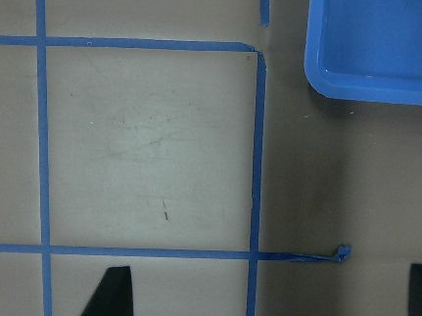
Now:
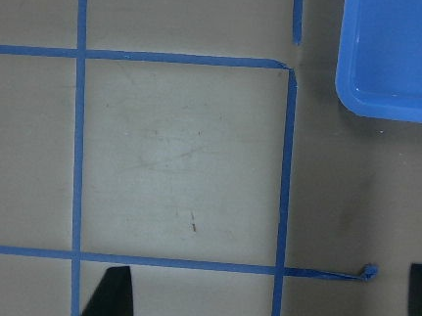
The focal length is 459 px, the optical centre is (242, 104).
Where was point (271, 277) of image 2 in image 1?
[246, 262]
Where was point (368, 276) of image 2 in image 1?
[341, 257]
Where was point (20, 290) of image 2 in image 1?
out of view
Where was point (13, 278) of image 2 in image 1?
out of view
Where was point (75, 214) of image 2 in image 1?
[43, 207]
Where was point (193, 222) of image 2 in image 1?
[165, 210]
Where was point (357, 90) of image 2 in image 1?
[327, 72]
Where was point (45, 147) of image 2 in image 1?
[8, 139]
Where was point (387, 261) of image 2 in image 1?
[360, 241]
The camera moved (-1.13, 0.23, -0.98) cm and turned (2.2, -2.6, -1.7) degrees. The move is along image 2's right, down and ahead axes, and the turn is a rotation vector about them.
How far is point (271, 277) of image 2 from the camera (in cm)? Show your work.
Match in image 1: (246, 262)
Lens distortion: small
With the camera's turn undone = (246, 262) rotated by (-2.2, 2.6, 1.7) degrees = (262, 283)
Shift in x = 262 - 271 = -9 px, too small to triangulate
Estimated depth ≈ 51.9 cm
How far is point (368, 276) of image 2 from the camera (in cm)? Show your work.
Match in image 1: (341, 257)
Lens distortion: small
With the camera's turn undone = (341, 257) rotated by (-2.2, 2.6, 1.7) degrees = (360, 282)
Shift in x = 360 - 368 = -8 px, too small to triangulate
Estimated depth ≈ 51.3 cm
